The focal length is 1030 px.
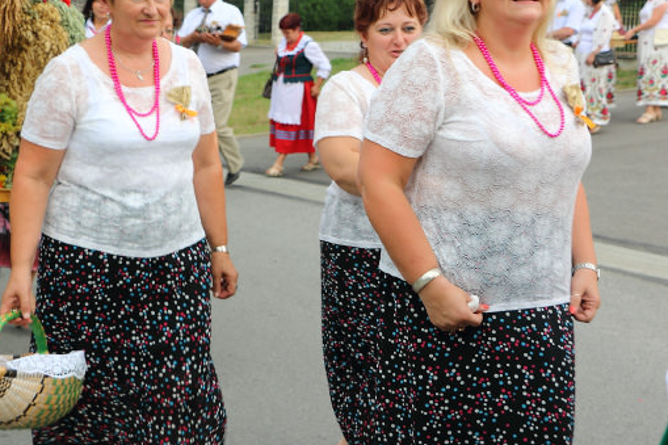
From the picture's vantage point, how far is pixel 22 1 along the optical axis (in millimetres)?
5640

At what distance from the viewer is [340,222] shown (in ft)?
12.5

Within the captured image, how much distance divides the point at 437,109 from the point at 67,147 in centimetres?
134

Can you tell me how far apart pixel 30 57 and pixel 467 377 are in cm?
400

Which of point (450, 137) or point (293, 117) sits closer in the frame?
point (450, 137)

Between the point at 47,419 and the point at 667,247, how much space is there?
6.09 meters

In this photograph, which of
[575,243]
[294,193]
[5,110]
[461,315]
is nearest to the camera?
[461,315]

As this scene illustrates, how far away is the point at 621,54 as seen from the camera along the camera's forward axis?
990 inches

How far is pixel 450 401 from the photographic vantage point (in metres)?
2.77

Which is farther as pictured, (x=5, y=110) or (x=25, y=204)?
(x=5, y=110)

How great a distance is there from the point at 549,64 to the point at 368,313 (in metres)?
1.23

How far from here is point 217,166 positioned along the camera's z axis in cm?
382

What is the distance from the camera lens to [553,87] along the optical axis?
286cm

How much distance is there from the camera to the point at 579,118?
9.35 ft

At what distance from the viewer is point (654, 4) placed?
1426 cm

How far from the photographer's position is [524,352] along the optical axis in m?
2.75

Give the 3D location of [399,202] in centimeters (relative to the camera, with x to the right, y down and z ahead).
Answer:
(17, -5, 267)

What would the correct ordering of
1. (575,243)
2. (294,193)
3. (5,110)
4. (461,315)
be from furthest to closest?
(294,193), (5,110), (575,243), (461,315)

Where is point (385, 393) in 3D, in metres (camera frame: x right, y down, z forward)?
(0.15, 0.48, 2.94)

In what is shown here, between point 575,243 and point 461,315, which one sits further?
point 575,243

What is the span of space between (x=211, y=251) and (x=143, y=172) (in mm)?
562

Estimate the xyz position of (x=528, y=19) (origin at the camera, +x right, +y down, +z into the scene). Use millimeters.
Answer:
(524, -548, 2744)

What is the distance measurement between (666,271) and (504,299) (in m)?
5.03
